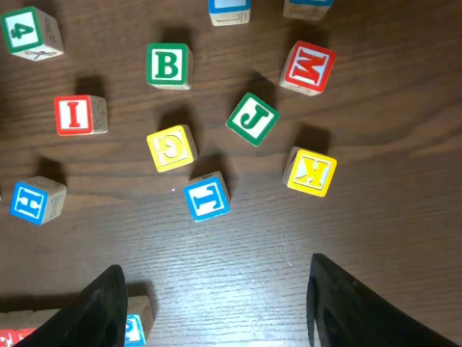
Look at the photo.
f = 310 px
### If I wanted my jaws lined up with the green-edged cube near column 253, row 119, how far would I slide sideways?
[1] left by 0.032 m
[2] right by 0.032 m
2

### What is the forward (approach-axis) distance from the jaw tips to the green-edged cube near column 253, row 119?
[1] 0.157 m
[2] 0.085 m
1

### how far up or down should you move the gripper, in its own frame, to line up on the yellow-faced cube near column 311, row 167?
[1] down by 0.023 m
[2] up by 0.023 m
1

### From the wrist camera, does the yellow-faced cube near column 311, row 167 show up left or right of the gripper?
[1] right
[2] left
1

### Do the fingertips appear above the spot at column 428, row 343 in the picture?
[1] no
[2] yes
2

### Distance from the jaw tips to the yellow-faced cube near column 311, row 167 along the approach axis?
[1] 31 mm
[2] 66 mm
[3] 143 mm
3

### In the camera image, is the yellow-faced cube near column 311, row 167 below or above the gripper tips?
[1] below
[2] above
2

